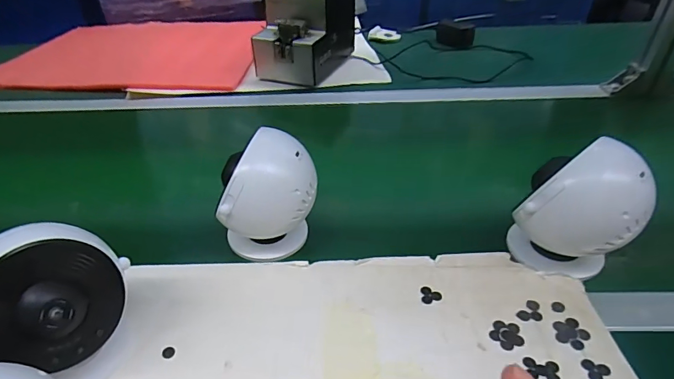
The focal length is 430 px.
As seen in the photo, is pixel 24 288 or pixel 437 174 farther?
pixel 437 174

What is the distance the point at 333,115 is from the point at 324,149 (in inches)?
4.12

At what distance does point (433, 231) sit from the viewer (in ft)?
4.405

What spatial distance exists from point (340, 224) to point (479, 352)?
1033 millimetres

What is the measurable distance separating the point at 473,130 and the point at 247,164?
0.966 meters

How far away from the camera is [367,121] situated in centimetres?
126.7

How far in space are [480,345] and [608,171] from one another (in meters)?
0.173

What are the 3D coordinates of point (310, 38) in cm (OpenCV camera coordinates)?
(-4.8, -25.9, 74.7)

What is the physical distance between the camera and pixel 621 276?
1.998 ft

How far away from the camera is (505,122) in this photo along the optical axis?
3.828 ft

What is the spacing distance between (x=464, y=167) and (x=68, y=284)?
1.128 meters

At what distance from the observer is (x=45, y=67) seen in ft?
2.846

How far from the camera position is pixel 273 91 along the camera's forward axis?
80.0 cm

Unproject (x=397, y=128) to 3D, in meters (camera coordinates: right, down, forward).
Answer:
(0.170, -0.177, 1.269)

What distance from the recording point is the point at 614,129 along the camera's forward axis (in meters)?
0.875

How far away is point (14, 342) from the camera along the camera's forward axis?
10.39 inches

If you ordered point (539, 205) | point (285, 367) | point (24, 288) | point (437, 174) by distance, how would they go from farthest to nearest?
1. point (437, 174)
2. point (539, 205)
3. point (285, 367)
4. point (24, 288)

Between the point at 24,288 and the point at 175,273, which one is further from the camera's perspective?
the point at 175,273

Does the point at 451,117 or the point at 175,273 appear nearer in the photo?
the point at 175,273

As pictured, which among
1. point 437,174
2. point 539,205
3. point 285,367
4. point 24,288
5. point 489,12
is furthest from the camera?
point 437,174

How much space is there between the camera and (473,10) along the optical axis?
111.7cm

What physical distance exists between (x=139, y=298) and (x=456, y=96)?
2.051ft

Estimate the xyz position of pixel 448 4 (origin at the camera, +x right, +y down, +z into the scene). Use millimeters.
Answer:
(269, -452, 1100)
